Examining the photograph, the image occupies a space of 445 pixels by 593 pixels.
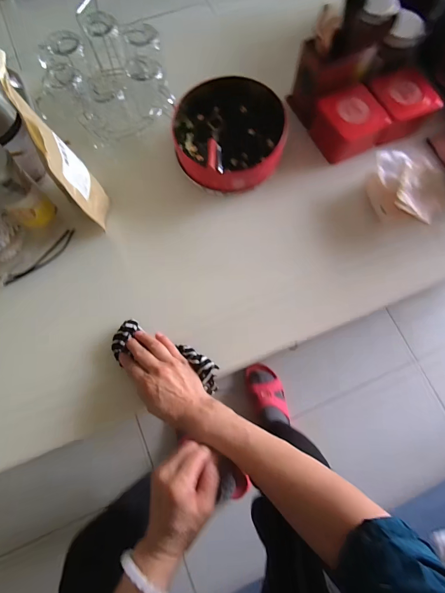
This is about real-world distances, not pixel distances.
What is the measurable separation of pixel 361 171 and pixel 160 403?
1.631 feet

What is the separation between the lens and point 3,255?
48.2cm

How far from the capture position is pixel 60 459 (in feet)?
2.536

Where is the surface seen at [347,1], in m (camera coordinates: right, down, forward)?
(0.178, -0.418, 0.432)

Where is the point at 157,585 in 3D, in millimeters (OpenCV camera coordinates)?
(-65, 286, 302)

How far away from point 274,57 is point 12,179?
88.9cm

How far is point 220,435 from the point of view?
36.2cm

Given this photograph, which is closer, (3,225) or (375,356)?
(3,225)

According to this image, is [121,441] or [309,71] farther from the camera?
[121,441]

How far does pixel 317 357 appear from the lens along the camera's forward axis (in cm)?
96.9

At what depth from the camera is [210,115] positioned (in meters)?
0.561

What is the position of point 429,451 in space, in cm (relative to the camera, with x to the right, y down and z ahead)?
(56.1, 42.0, 82.7)

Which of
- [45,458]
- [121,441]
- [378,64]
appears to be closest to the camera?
[378,64]

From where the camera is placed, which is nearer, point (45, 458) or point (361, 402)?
point (45, 458)

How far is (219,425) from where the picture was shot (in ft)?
1.220

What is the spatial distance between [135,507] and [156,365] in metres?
0.216

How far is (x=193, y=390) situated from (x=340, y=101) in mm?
522

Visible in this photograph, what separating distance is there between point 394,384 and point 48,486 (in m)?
0.956

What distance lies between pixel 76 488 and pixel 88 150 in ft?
2.658

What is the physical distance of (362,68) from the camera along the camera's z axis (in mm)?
525

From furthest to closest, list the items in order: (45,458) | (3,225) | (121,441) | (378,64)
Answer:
(121,441) → (45,458) → (378,64) → (3,225)

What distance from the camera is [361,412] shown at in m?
0.903

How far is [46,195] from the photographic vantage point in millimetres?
482
